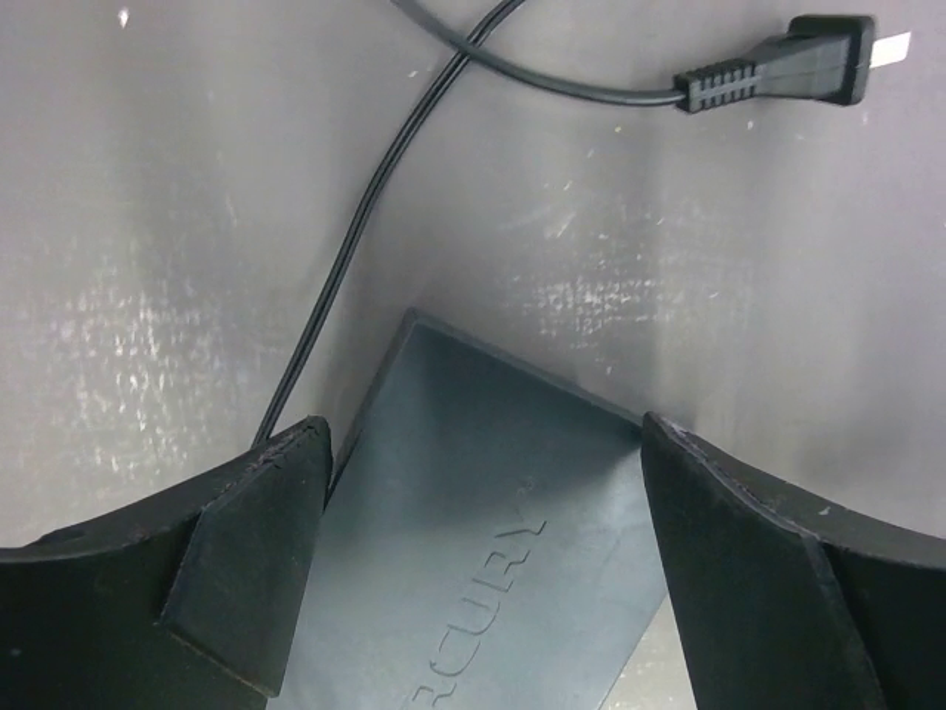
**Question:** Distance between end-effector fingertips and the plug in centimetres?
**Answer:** The fingertips are 12.1 cm from the plug.

